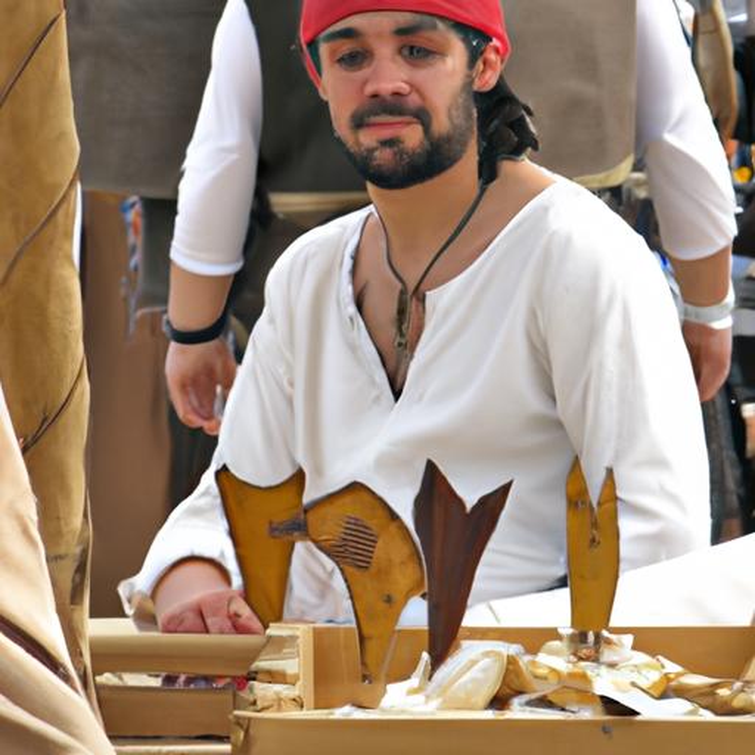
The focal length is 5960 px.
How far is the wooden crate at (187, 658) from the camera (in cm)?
452.5
